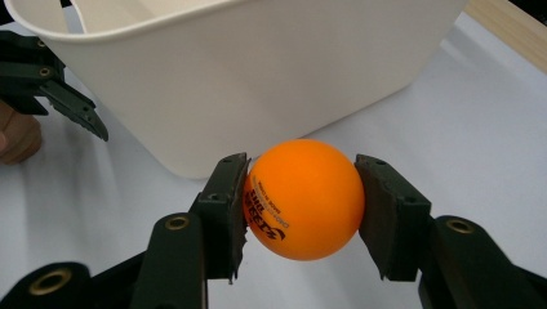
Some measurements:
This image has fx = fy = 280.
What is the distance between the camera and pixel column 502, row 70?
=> 27.6 centimetres.
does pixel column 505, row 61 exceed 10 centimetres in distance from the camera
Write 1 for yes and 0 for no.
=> 1
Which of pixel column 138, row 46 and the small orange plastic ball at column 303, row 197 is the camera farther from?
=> Pixel column 138, row 46.
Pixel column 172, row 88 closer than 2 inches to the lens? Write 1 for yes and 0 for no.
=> 0
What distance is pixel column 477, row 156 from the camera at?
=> 23.3 centimetres.
